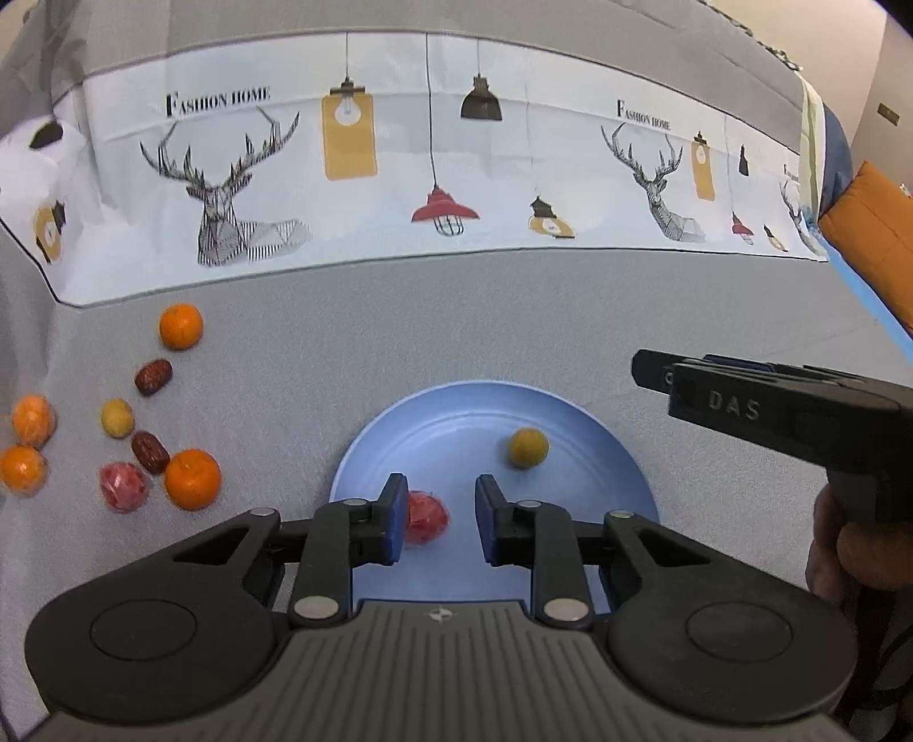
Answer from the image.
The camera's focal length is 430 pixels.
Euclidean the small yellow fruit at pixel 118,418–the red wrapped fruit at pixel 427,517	0.22 m.
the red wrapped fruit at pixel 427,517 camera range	0.22 m.
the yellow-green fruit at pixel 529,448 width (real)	0.03 m.
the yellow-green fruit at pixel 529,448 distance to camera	0.27 m.
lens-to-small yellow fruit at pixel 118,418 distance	0.23 m.
